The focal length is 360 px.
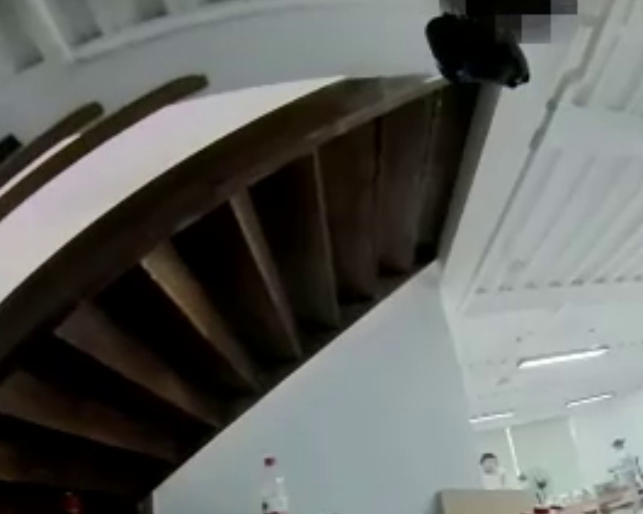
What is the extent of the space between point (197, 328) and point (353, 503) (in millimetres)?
1153

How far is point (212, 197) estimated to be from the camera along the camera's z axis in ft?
3.011

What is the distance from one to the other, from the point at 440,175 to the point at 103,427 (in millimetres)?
1783

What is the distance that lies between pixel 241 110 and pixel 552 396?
5817 millimetres

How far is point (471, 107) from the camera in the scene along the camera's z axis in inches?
57.15

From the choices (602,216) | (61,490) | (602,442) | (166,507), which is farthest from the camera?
(602,442)

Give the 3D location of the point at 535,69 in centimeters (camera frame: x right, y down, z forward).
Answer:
(69.3, -69.0, 113.6)

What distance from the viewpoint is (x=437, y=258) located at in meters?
2.201

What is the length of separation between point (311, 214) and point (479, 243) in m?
1.089

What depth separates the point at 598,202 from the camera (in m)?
1.985

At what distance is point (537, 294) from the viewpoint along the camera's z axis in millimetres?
2796

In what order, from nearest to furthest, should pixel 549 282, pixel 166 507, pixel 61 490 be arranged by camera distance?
pixel 61 490 → pixel 166 507 → pixel 549 282

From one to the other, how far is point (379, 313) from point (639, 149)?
63.32 inches

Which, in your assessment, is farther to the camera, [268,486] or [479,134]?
[479,134]

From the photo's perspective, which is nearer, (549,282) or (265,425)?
(265,425)

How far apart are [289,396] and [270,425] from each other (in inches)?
7.20

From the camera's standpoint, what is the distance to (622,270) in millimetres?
2603

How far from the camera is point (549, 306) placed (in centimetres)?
274.4

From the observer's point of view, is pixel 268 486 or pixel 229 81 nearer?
pixel 268 486

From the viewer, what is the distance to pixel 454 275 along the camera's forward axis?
2151 millimetres

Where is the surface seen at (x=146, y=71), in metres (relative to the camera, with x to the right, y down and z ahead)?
(-0.525, -0.578, 1.087)

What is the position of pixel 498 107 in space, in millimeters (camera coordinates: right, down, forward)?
(618, -575, 1264)

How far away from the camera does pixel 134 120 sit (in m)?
1.070
